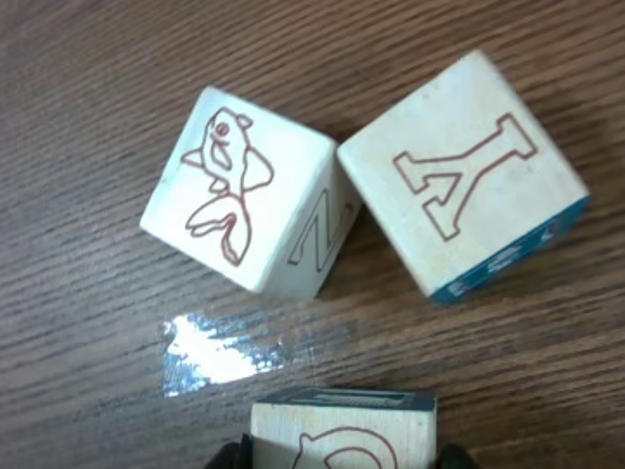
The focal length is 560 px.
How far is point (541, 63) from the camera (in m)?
0.117
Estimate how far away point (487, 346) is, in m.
0.115
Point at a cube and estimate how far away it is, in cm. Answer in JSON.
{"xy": [466, 180], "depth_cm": 9.0}
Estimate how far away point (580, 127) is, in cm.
11.4
